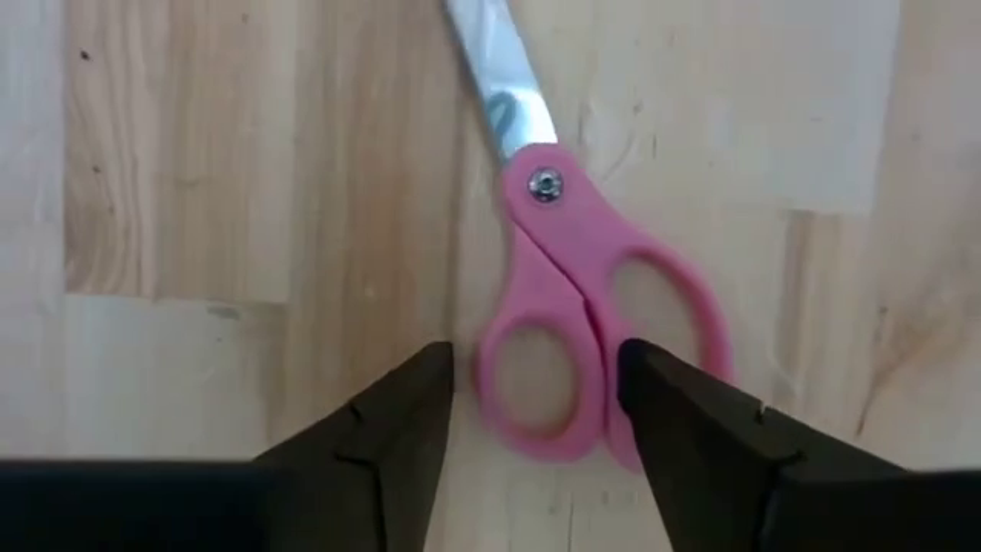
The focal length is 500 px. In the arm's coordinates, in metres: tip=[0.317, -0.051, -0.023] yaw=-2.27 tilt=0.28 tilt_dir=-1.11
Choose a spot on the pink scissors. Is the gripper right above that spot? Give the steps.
Pink scissors: at (574, 239)
Going straight down, the gripper lands at: (539, 363)
Error right in the picture ≈ 0.004 m
Error up in the picture ≈ 0.027 m
Picture right, in the arm's axes = (cos(yaw), sin(yaw)) = (cos(-2.27), sin(-2.27)) = (-0.644, -0.765)
Picture up, in the arm's axes = (-sin(yaw), cos(yaw)) = (0.765, -0.644)
Move = error right × picture right + error up × picture up = 0.004 × (-0.644, -0.765) + 0.027 × (0.765, -0.644) = (0.018, -0.020) m
New position = tip + move = (0.317, -0.051) + (0.018, -0.020) = (0.335, -0.071) m
Length of the move = √(0.018² + (-0.020)²) = 0.027 m
Lined up (within 0.02 m)? 0.027 ≥ 0.02, so no
